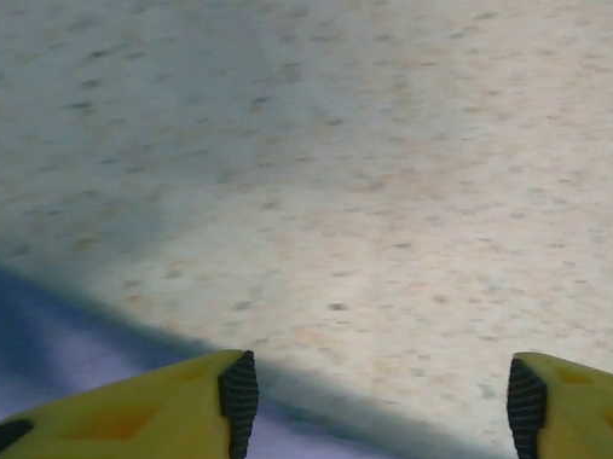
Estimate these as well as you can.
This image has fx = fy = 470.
which way to nudge the arm for the cloth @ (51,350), left or right
(A) left
(B) right
A
How far does the TCP still need to travel forward to reach the level of the cloth? [inches]
0.4 inches
